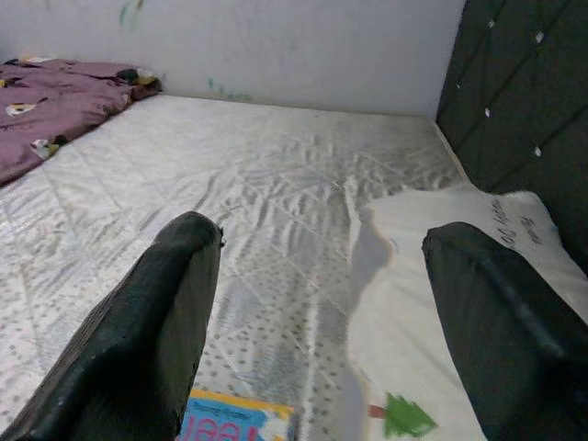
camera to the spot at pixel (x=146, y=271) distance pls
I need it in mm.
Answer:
69 mm, roughly.
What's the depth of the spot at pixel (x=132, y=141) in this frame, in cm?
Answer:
108.2 cm.
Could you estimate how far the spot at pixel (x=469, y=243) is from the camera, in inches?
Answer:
About 3.3 in.
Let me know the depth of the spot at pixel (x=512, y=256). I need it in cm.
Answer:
7.7 cm from the camera.
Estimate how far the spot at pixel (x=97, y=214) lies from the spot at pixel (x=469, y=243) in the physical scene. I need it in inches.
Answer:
Somewhere around 32.2 in.
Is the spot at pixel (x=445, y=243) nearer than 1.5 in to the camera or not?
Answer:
nope
